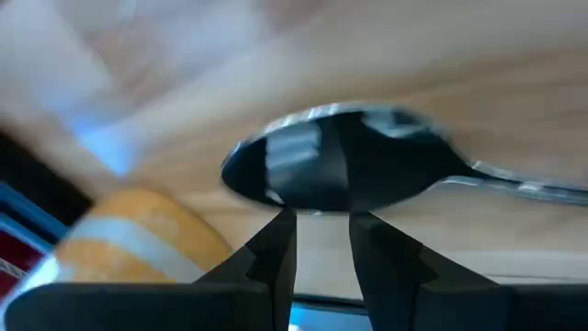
[INFO] point (458,214) or point (488,148) in front: point (488,148)
[INFO] point (209,30) z distance from camera: 0.082 m
[INFO] point (150,38) observed depth: 0.090 m
[INFO] distant one of point (523,50), point (223,52): point (223,52)
[INFO] point (209,30) → point (150,38) length: 0.022 m
[INFO] d(point (223,52), point (523,50)): 0.074 m
[INFO] point (286,32) z-depth: 0.076 m
[INFO] point (488,148) ↔ point (286,32) distance: 0.064 m
